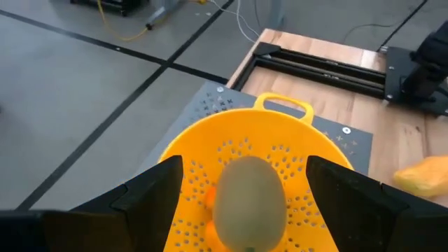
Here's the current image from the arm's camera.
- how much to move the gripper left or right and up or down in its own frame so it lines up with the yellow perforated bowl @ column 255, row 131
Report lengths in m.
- right by 0.018 metres, down by 0.022 metres
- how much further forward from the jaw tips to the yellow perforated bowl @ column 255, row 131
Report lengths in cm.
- 10.4 centimetres
